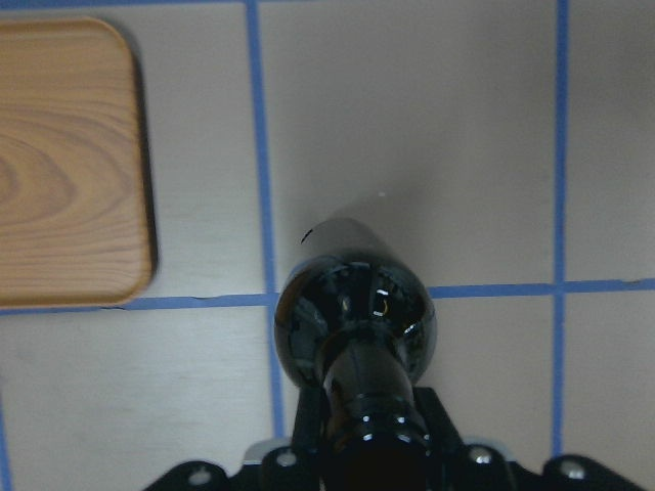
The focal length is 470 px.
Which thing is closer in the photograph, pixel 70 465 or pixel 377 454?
pixel 377 454

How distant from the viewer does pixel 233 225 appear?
0.388m

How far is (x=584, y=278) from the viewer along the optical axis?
0.396 metres

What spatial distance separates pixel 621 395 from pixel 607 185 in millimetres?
182

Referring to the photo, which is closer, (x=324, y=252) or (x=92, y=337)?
(x=324, y=252)

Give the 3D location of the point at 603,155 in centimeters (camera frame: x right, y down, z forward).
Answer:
(22.1, -7.2, 38.5)

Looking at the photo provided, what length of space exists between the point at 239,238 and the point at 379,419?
0.288 metres

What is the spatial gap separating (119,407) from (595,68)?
1.588 ft

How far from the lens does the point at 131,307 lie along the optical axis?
0.395 metres

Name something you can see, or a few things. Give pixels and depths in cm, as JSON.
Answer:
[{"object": "tray", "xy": [60, 164], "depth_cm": 37.9}, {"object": "bottle", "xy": [354, 316], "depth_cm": 18.3}]

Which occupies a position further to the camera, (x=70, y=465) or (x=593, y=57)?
(x=70, y=465)

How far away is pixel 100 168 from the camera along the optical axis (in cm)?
38.0

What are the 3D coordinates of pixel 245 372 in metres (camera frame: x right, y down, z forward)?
(-0.074, 0.109, 0.402)

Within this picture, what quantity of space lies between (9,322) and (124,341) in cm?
9.7

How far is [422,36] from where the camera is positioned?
373 mm

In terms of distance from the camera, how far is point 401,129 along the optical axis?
0.381 metres

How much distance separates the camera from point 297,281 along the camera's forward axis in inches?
8.06

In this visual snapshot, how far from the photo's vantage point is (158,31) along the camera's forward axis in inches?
14.58
